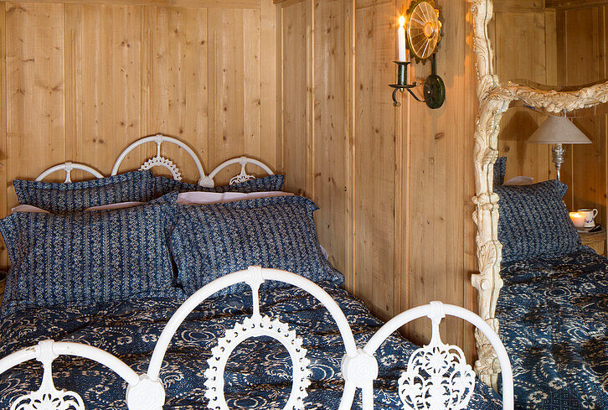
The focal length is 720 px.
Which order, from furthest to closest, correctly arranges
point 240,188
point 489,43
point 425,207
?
point 240,188 > point 425,207 > point 489,43

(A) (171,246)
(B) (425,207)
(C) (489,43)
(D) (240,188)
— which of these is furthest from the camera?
(D) (240,188)

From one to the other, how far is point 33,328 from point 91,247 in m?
0.50

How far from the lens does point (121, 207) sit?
3280mm

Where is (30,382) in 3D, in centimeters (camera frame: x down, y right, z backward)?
(51, -79, -204)

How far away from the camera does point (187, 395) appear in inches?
80.8

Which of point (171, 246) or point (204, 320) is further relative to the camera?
point (171, 246)

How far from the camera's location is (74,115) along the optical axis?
3.68 m

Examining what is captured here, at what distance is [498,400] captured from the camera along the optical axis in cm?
218

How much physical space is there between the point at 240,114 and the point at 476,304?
2061mm

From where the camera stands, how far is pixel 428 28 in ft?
8.19

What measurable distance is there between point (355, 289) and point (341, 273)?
0.10 meters

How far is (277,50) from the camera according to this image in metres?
4.04

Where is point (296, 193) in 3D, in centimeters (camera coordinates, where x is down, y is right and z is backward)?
(-6, -4, -389)

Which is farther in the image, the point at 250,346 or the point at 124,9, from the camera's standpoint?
the point at 124,9

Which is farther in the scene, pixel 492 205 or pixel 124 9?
pixel 124 9

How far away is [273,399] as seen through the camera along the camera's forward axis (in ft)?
6.55

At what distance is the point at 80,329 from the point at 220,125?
1.70 metres

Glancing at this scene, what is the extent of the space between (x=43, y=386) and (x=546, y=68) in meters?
1.52

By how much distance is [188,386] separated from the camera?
2095 mm

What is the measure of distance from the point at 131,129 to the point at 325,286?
1412 millimetres

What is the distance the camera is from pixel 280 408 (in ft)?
6.35

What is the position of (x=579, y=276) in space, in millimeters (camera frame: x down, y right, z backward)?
(192, 740, -1992)
